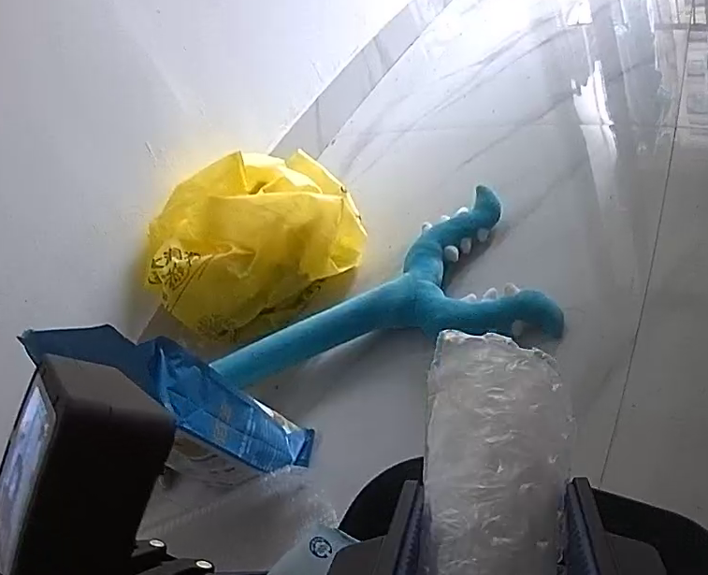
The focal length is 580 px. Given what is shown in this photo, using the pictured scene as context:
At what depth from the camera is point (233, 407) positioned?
0.604 m

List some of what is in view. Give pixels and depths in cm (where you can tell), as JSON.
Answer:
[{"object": "crumpled yellow plastic bag", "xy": [253, 252], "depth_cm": 81.9}, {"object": "white wall", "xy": [28, 42]}, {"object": "teal plush toy", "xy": [423, 298], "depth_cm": 72.1}, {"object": "blue snack bag", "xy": [215, 412], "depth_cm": 58.1}]

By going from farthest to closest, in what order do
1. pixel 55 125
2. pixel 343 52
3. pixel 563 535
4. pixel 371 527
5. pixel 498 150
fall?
pixel 343 52
pixel 498 150
pixel 55 125
pixel 371 527
pixel 563 535

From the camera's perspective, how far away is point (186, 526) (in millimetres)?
715

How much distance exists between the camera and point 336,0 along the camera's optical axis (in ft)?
3.899

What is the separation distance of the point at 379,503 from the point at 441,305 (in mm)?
420

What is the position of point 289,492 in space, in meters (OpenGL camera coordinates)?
(-0.087, -0.247, -0.676)

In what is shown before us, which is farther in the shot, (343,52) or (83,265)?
(343,52)

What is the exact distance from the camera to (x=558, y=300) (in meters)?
0.682

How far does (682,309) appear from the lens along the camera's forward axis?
1.938 feet

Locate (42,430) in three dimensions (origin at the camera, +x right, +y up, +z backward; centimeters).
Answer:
(-7.5, -3.0, -11.8)

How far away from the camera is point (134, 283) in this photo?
34.67 inches

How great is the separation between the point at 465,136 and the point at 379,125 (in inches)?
8.97

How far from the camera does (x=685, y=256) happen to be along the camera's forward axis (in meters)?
0.634

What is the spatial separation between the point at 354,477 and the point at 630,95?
0.786 m

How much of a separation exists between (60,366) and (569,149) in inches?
34.35

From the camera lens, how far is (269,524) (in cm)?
65.8

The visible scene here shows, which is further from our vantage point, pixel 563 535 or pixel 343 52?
pixel 343 52
